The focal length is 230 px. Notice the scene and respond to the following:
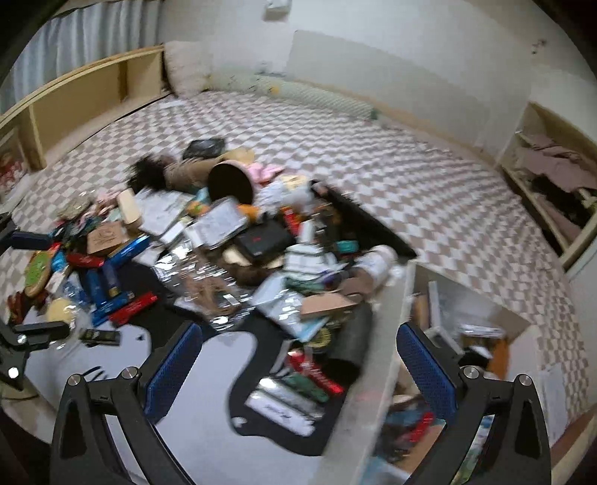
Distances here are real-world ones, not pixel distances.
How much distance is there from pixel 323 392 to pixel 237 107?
975 millimetres

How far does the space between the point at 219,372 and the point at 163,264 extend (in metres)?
0.169

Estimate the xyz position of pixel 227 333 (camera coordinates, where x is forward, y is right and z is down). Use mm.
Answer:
(259, -88, 111)

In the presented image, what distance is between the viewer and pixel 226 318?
264 mm

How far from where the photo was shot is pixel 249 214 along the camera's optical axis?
337 millimetres

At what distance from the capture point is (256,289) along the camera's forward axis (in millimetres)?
301

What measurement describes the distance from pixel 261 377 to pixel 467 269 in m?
0.462

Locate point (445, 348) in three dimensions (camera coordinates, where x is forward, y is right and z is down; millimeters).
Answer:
(178, 146, 103)

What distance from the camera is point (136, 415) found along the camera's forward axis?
4.0 cm

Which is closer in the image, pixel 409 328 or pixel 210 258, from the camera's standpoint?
pixel 409 328

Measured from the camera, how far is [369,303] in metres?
0.304

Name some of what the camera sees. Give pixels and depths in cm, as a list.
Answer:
- white container (377, 347): 22.1 cm

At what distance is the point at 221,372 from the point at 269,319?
9.3cm

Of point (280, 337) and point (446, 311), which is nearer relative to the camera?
point (446, 311)

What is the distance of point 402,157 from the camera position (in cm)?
72.4

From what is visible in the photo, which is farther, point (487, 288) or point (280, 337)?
point (487, 288)

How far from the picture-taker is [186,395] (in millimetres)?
192

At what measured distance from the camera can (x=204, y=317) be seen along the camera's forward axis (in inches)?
10.31
